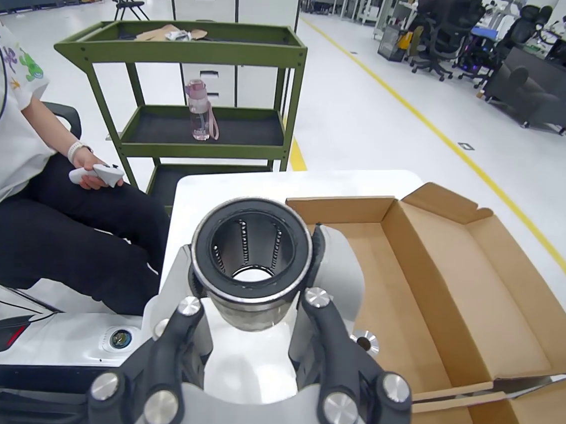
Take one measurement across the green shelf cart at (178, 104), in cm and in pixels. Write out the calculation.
True size ≈ 66.4 cm
Edges: (176, 182), (181, 21)
Apparent size = √((181 − 176)² + (182 − 21)²) = 161 px
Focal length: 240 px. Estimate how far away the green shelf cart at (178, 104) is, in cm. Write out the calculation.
Distance = focal length × true size ÷ apparent size = 240 × 66.4 ÷ 161 = 99.0 cm
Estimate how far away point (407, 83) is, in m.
2.765
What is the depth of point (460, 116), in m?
2.303
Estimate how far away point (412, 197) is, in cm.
43.4
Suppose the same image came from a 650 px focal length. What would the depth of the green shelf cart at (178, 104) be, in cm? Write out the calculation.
Distance = focal length × true size ÷ apparent size = 650 × 66.4 ÷ 161 = 268.1 cm
